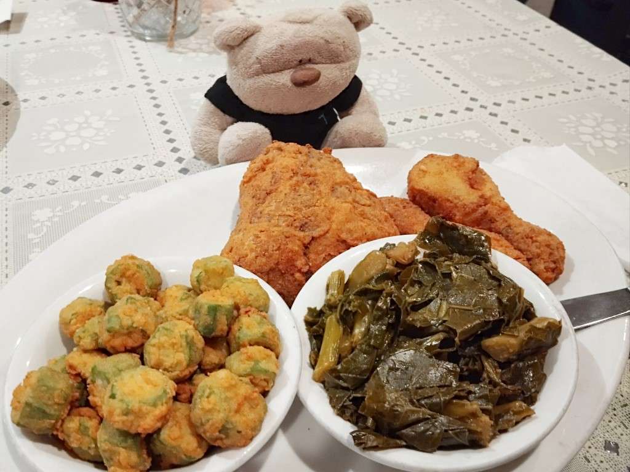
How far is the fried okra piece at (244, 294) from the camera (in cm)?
22.4
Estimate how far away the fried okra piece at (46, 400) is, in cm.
18.8
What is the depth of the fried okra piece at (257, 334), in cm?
21.2
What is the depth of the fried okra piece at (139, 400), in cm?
17.9
